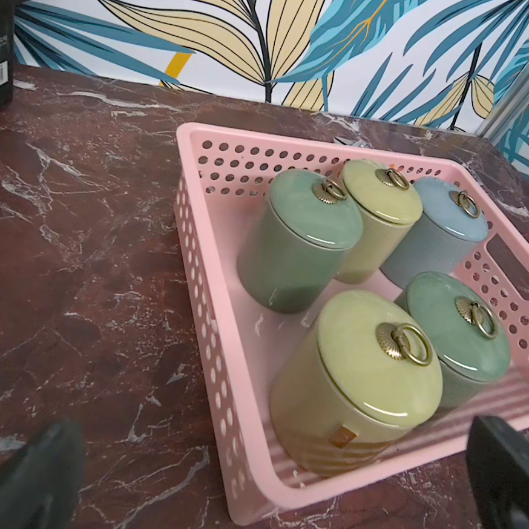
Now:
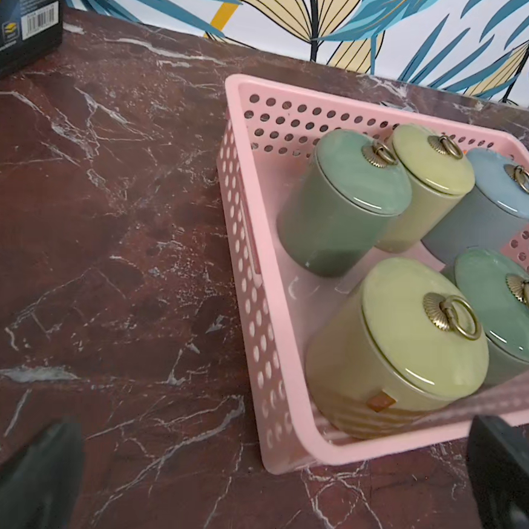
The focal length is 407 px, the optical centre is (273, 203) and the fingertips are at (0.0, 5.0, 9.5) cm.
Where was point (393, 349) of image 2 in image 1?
[349, 383]
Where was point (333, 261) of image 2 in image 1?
[294, 297]
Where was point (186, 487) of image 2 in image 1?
out of view
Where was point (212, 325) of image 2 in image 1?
[173, 375]
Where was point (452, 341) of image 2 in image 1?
[406, 368]
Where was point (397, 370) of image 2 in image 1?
[355, 404]
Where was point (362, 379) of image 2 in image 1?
[322, 416]
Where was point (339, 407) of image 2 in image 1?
[304, 446]
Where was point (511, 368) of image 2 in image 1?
[467, 389]
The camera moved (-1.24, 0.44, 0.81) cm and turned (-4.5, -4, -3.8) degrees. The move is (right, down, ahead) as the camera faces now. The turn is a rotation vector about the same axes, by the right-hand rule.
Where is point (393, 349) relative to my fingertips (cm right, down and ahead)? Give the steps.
Match in image 1: (349, 383)
Lens distortion: small
Without the rotation = (349, 383) rotated by (4.5, 4, 3.8) degrees = (365, 354)
Parallax in x = 365 − 393 = -28 px
Pixels from centre = 365 − 273 = 92 px
Depth = (focal length × move right − pixels from centre × move ahead) ÷ parallax = (407 × (-1.24) − 92 × 0.81) ÷ (-28) = (-504.68 − 74.52) ÷ (-28) = -579.2 ÷ (-28) = 20.7 cm
Right of the camera ≈ 6.1 cm
Down from the camera ≈ 6.9 cm
From the fingertips = (right, down, depth) − fingertips = (6.1, 6.9, 20.7) − (0.0, 5.0, 9.5) = (6.1, 1.9, 11.2) cm
Between the fingers? no
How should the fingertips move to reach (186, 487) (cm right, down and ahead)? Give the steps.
Match in image 1: out of view, so can't triangulate
Depth ≈ 21.7 cm
Right of the camera ≈ -4.7 cm
Down from the camera ≈ 14.2 cm
From the fingertips = (right, down, depth) − fingertips = (-4.7, 14.2, 21.7) − (0.0, 5.0, 9.5) = (-4.7, 9.2, 12.2) cm
Between the fingers? no
